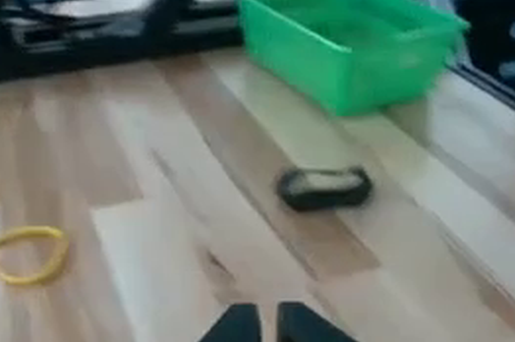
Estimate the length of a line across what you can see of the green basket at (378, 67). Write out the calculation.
Physical size ≈ 16.1 cm
Opposite edges: (241, 1), (433, 81)
Size in pixels = √((433 - 241)² + (81 - 1)²) = 208 px
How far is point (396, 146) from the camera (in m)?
0.424
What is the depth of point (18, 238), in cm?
34.9
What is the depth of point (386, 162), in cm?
40.8
